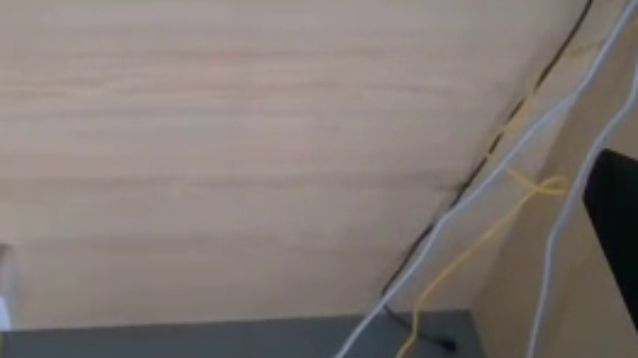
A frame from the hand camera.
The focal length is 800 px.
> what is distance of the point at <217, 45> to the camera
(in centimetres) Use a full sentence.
Along the camera's viewing axis, the point at <217, 45> is 83.3 cm out.
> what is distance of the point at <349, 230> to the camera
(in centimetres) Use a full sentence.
Along the camera's viewing axis, the point at <349, 230> is 108.3 cm out.
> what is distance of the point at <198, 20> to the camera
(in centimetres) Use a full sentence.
Along the camera's viewing axis, the point at <198, 20> is 80.7 cm out.
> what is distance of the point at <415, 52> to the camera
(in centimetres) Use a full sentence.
Along the camera's viewing axis, the point at <415, 52> is 88.8 cm out.
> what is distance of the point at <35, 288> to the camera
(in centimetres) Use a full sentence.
Along the camera's viewing axis, the point at <35, 288> is 104.9 cm out.
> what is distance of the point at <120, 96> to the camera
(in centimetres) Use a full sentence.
Along the camera's viewing axis, the point at <120, 96> is 85.2 cm out.
